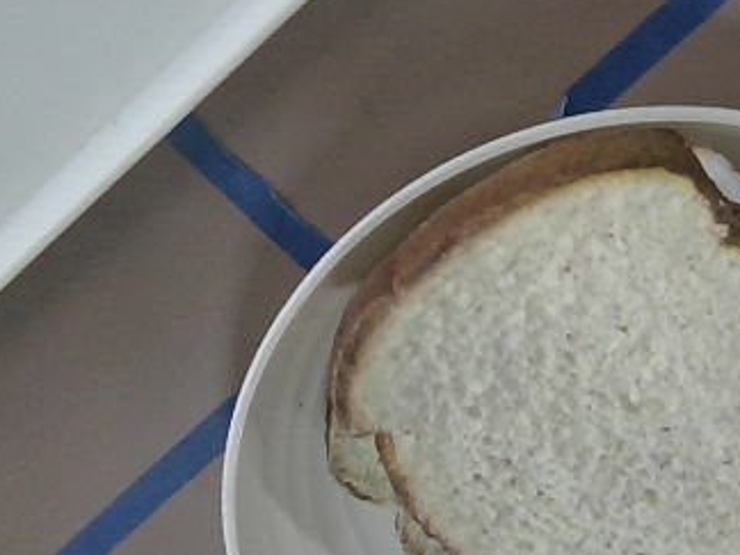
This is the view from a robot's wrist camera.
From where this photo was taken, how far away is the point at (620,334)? 21.8 cm
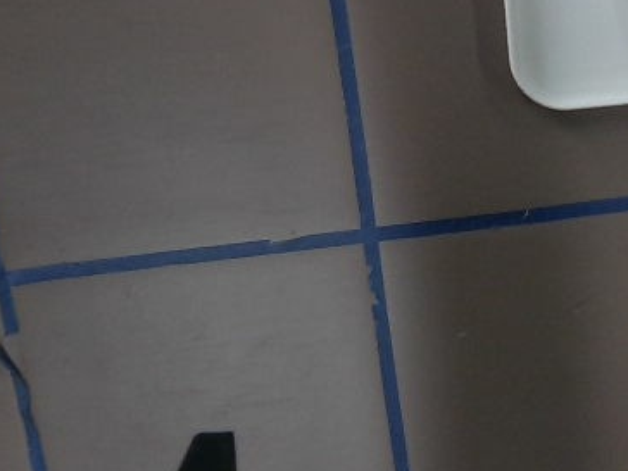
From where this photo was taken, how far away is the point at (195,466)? 14.0 cm
